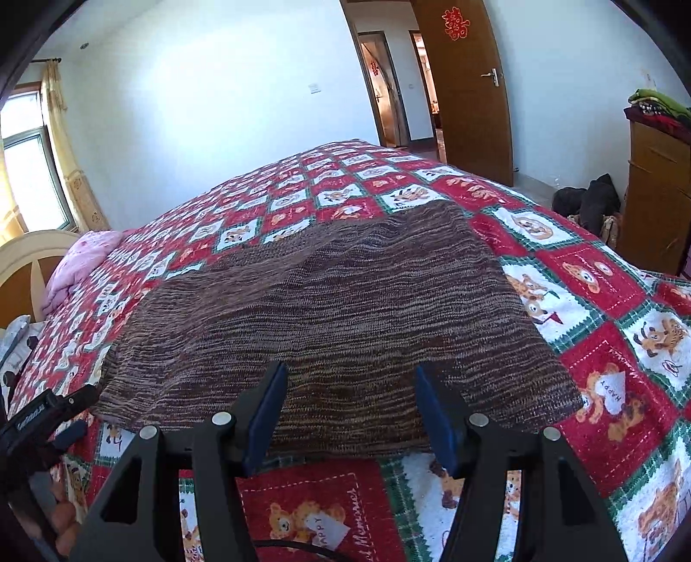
Query: Check the photo: how much farther is the wooden door at <467, 86> than point <145, 376>, in inches? Round it. Answer in JSON.
Result: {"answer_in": 54}
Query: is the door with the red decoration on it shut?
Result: No, that door is standing open.
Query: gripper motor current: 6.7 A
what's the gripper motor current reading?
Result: The gripper motor current reads 6.7 A.
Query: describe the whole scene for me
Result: This is a bedroom with a bed covered in a red, white and green patterned spread with teddy bears, and a dark brown striped cloth laid out on top. Black gripper fingers with blue inner faces reach in from the bottom edge. Behind the bed are white walls, a curtained window on the left, and an open brown door leading to a hallway.
Query: Can you see whether point <402, 137> or point <495, 270> is farther from the camera? Answer in JSON.
Result: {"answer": "point <402, 137>"}
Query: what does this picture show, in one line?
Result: A dark brown striped cloth spread on a bed with a teddy bear patterned cover, seen from just behind a robot gripper.
